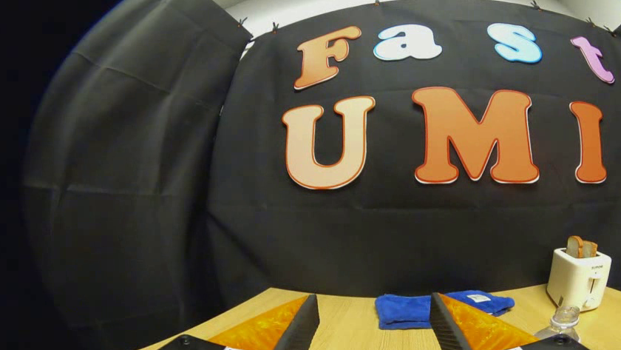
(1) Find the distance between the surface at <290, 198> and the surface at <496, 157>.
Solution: 66.7 cm.
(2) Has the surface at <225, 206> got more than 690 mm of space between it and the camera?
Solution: Yes.
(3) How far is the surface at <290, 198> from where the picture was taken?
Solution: 81.0 cm.
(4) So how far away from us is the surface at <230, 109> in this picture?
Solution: 97.5 cm.
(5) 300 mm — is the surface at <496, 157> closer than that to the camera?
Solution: No.
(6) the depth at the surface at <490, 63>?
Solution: 54.4 cm.
